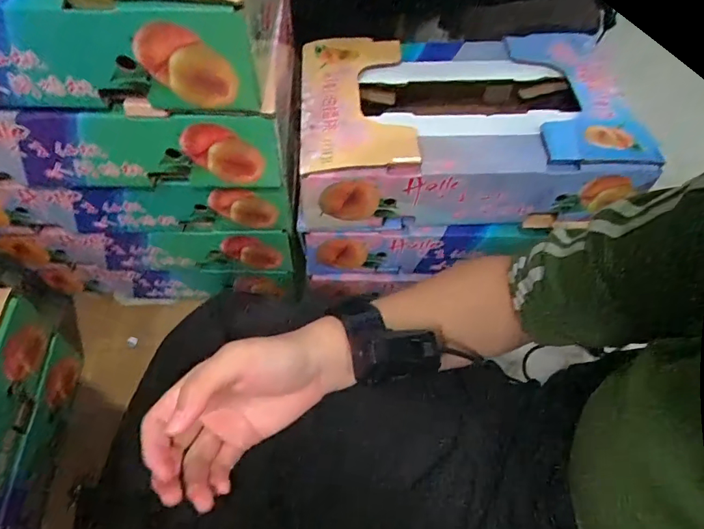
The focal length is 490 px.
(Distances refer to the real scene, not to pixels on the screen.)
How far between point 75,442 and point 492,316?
506mm

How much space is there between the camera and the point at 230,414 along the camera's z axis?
361 mm

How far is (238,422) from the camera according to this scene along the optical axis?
363 millimetres

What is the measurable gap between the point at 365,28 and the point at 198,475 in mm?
623

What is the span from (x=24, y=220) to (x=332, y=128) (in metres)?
0.38

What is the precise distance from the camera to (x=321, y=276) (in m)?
0.69

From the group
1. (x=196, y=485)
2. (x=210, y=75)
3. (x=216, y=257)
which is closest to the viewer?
(x=196, y=485)

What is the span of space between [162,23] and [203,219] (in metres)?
0.26

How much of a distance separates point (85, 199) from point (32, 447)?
27.7cm

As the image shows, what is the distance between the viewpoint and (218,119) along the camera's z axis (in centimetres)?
43.8

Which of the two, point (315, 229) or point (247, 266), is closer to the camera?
point (315, 229)

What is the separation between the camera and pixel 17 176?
0.49 metres

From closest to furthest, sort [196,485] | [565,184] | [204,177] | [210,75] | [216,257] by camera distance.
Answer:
[196,485] → [210,75] → [204,177] → [565,184] → [216,257]

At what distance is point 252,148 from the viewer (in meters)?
0.47

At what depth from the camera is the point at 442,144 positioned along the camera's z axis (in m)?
0.56

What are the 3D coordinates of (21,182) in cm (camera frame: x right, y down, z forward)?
(-34.3, -8.5, 50.4)

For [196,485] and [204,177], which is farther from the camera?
[204,177]

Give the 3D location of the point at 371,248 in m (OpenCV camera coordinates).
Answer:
(0.025, -0.021, 0.632)

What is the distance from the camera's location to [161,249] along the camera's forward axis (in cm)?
63.6

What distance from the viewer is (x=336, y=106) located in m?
0.59

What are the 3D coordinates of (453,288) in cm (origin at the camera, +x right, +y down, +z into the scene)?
(9.2, 2.2, 44.2)

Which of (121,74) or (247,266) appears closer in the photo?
(121,74)

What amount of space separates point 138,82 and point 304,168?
181 millimetres
